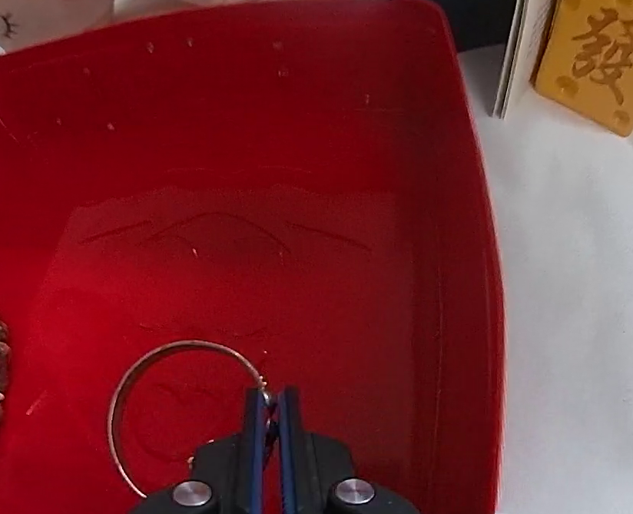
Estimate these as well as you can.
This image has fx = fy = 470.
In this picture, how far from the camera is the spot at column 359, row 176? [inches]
8.4 in
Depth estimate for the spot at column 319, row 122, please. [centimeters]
23.1 cm
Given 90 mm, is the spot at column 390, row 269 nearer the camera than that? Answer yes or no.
no
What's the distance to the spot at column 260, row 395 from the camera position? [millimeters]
110 mm
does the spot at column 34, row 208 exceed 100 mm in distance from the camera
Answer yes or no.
yes
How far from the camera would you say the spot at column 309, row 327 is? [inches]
7.1 in
